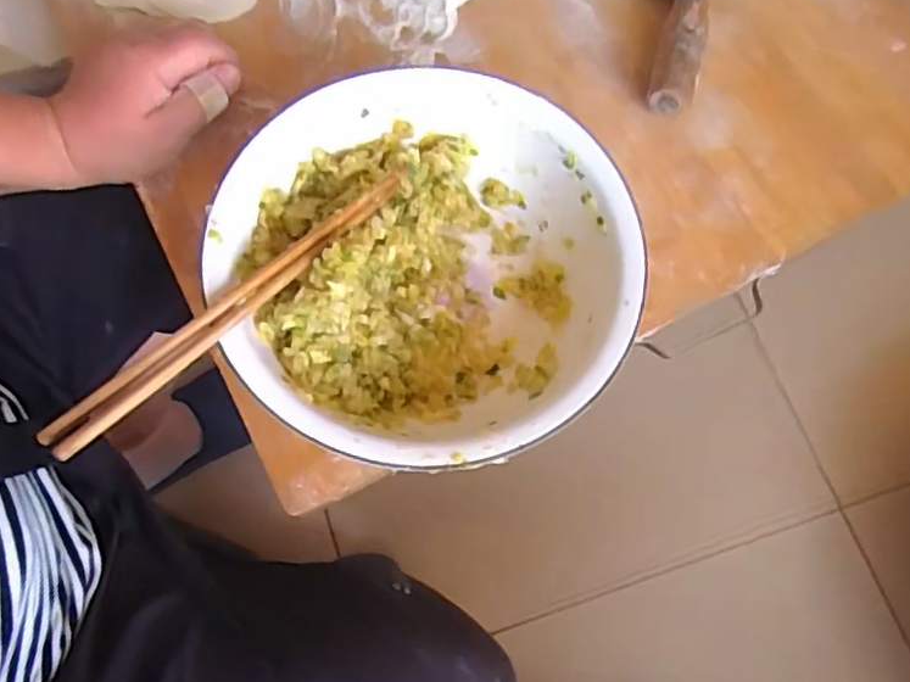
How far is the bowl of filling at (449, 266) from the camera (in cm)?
40.8
